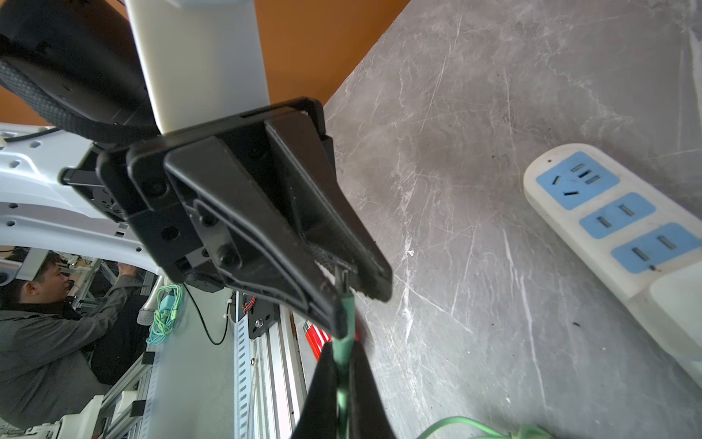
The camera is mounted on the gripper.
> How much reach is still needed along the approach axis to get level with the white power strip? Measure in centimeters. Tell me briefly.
The white power strip: 8.4 centimeters.
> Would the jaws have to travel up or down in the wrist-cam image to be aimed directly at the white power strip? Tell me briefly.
Head up to aim at the white power strip.
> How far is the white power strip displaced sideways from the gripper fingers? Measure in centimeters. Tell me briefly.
17.3 centimeters to the right or so.
